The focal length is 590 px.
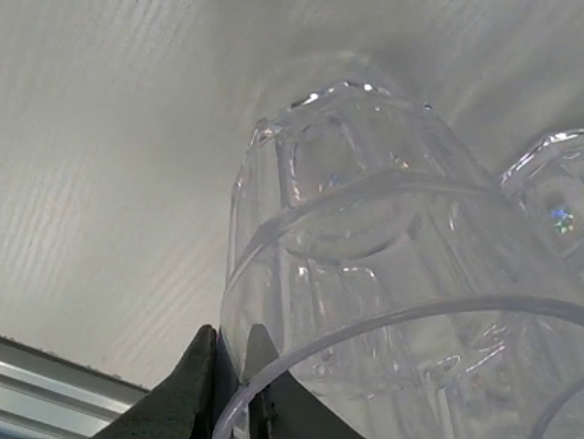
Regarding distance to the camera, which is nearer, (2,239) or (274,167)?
(274,167)

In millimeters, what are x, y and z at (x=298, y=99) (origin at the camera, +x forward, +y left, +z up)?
(185, -2, 36)

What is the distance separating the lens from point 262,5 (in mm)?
167

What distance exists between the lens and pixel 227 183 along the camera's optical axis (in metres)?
0.20

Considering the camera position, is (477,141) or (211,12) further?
(477,141)

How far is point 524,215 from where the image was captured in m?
0.21

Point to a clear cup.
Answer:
[362,239]

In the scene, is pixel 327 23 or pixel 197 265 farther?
pixel 197 265

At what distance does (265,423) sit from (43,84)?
0.14 m

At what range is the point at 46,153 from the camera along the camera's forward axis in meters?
0.19

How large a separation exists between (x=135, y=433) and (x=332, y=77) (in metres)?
0.13

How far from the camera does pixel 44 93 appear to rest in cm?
17.9

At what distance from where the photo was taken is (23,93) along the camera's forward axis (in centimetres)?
17.8

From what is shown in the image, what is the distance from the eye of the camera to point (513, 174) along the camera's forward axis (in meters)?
0.20

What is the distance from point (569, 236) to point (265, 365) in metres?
0.15

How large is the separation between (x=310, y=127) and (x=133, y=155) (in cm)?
5.8

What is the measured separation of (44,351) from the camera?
0.26 m

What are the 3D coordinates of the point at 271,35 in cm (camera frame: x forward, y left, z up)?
(17.2, 0.6, 5.2)
